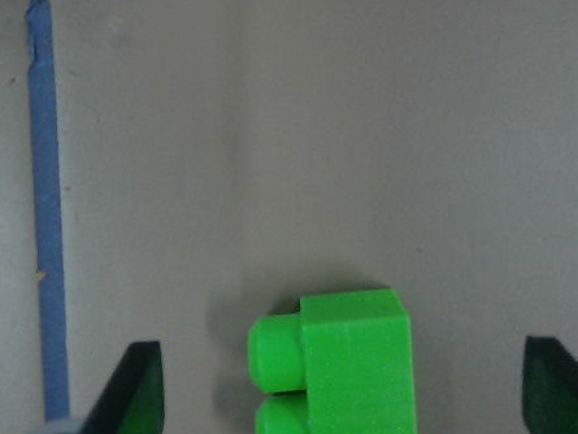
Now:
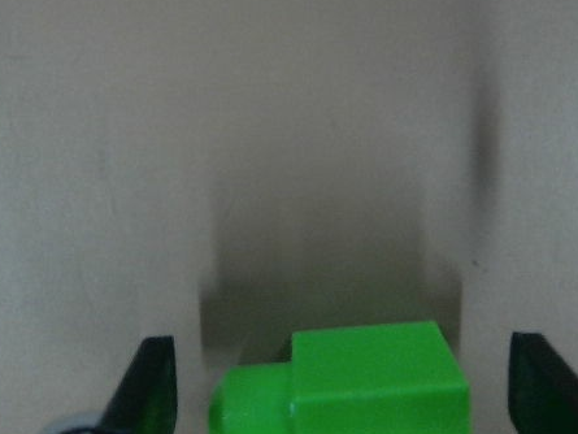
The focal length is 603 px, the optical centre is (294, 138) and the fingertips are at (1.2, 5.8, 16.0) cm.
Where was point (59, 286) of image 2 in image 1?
[148, 267]
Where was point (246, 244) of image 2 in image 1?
[270, 238]
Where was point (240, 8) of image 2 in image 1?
[269, 87]
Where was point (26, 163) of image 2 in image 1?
[131, 185]
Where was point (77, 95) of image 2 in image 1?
[165, 142]
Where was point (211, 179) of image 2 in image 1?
[249, 196]
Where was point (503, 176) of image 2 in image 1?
[437, 192]
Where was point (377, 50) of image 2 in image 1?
[354, 112]
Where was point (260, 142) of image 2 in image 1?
[280, 171]
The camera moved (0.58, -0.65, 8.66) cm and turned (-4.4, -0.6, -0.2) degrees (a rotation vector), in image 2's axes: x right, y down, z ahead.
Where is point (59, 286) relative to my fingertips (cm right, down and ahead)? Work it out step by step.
Match in image 1: (148, 267)
Lens distortion: small
Without the rotation = (148, 267) rotated by (4.4, 0.6, 0.2) degrees = (156, 219)
Parallax in x = 156 - 59 = 97 px
Pixels from centre = 156 - 294 = -138 px
Depth = (focal length * move right - pixels from centre * move ahead) / parallax = (603 * 0.58 - (-138) * 8.66) / 97 = (349.74 - (-1195.08)) / 97 = 1544.82 / 97 = 15.9 cm
Right of the camera = (x - centre x) * depth / focal length = (59 - 294) * 15.9 / 603 = -6.2 cm
Down from the camera = (y - centre y) * depth / focal length = (286 - 138) * 15.9 / 603 = 3.9 cm
From the fingertips = (right, down, depth) - fingertips = (-6.2, 3.9, 15.9) - (1.2, 5.8, 16.0) = (-7.4, -1.9, -0.1) cm
Is that point where the fingertips would close? no
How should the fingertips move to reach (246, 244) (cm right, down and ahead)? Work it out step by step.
Match in image 1: (270, 238)
Lens distortion: small
Without the rotation = (270, 238) rotated by (4.4, 0.6, 0.2) degrees = (276, 191)
Parallax in y = 191 - 244 = -53 px
Pixels from centre = 191 - 138 = 53 px
Depth = (focal length * move down - pixels from centre * move ahead) / parallax = (603 * (-0.65) - 53 * 8.66) / (-53) = (-391.95 - 458.98) / (-53) = -850.93 / (-53) = 16.1 cm
Right of the camera = (x - centre x) * depth / focal length = (246 - 294) * 16.1 / 603 = -1.3 cm
Down from the camera = (y - centre y) * depth / focal length = (244 - 138) * 16.1 / 603 = 2.8 cm
From the fingertips = (right, down, depth) - fingertips = (-1.3, 2.8, 16.1) - (1.2, 5.8, 16.0) = (-2.5, -3.0, 0.1) cm
Is that point where the fingertips would close? no
